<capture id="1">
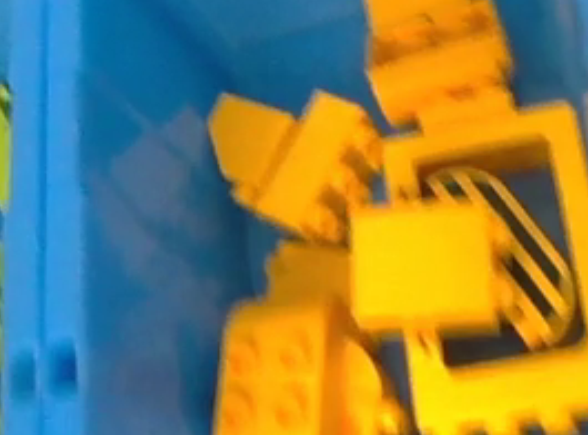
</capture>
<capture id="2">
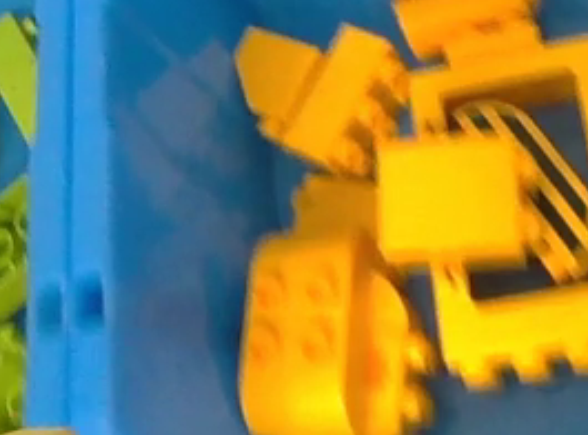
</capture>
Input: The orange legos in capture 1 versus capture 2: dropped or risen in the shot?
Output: dropped
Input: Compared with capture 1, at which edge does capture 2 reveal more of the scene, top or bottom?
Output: bottom
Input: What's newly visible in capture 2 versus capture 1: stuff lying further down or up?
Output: down
